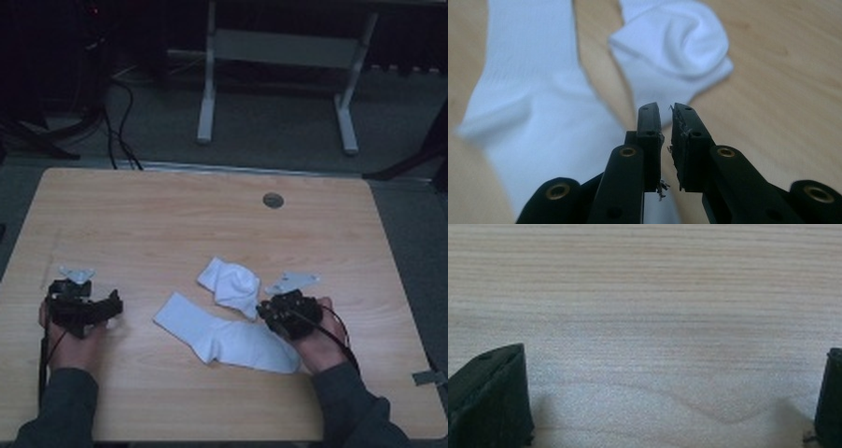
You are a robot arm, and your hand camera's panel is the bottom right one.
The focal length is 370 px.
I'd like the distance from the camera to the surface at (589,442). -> 4.0 in
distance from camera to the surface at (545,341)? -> 4.6 in
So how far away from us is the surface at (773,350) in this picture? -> 4.6 in
